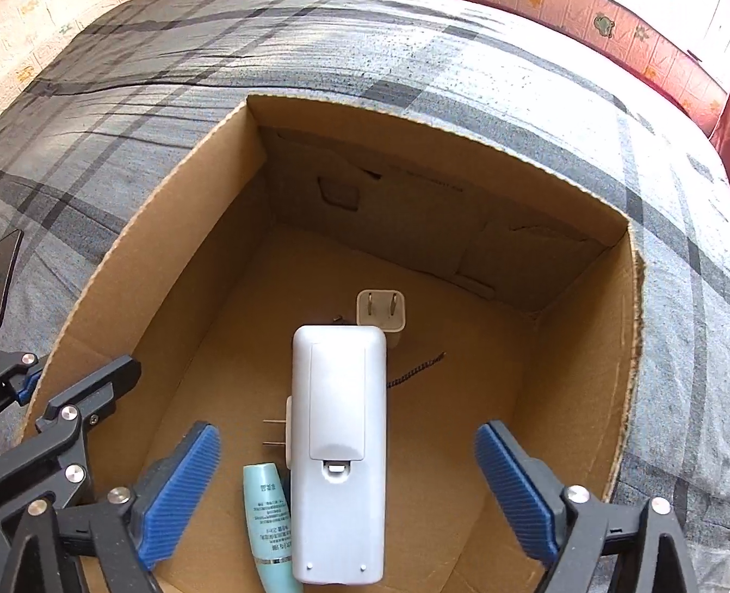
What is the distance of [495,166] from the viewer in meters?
0.14

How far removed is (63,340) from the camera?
3.73 inches

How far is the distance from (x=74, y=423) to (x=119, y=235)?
80 mm

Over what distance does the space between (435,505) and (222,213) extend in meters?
0.20

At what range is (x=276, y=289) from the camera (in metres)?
0.22

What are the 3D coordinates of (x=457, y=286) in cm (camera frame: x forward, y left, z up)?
(22.5, -6.4, 0.7)

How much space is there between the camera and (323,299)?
0.720 feet

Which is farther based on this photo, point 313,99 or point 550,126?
point 550,126

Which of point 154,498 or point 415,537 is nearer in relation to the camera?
point 154,498

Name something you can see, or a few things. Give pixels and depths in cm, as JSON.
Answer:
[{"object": "cardboard box", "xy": [149, 257], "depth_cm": 13.1}, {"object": "teal tube", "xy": [269, 535], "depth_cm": 13.6}]

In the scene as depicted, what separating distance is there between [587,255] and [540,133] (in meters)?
0.25

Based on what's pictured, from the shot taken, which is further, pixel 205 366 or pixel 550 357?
pixel 205 366

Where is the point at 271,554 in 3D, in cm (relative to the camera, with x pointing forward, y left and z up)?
(13.0, 4.7, -13.2)

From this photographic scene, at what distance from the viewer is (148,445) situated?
169 millimetres

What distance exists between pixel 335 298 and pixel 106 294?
140 mm

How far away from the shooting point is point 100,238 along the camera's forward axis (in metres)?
0.25

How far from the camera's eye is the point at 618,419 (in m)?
0.09

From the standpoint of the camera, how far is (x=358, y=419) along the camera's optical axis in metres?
0.14
